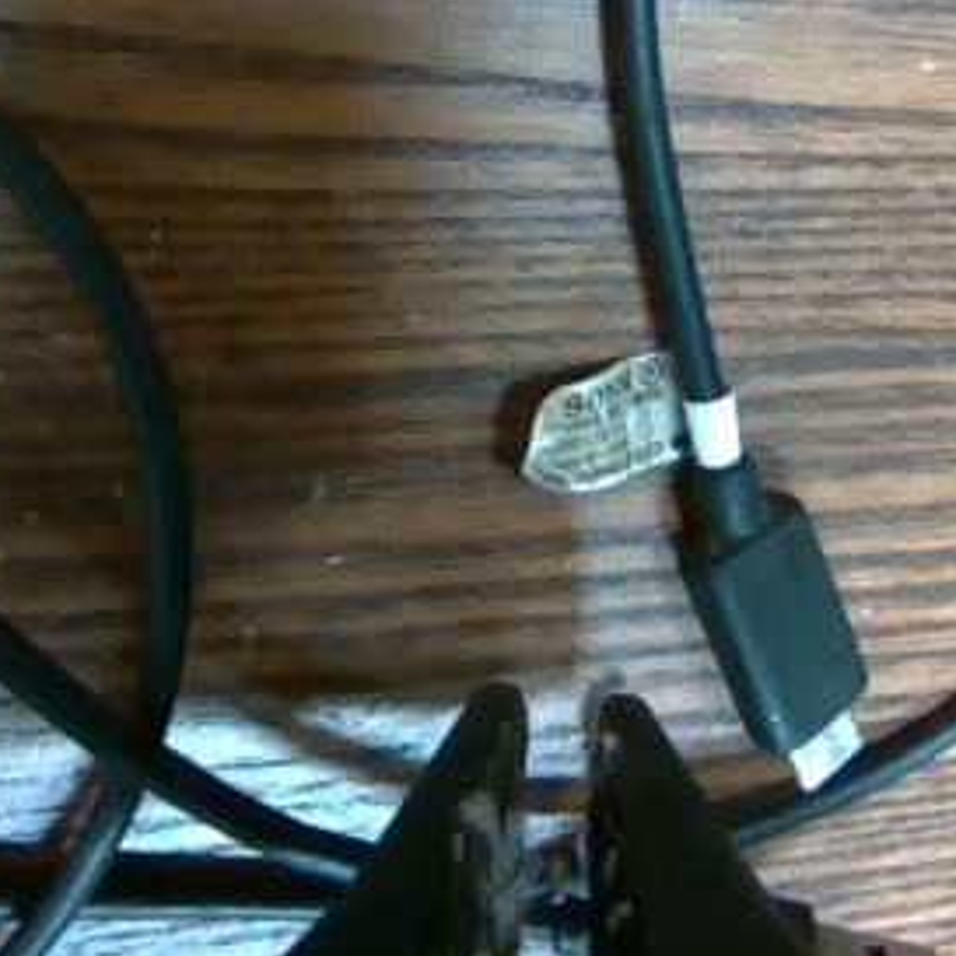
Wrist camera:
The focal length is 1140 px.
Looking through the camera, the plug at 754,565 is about 0.098 m away.
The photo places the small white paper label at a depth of 0.095 m.
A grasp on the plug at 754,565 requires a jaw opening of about 0.013 m.
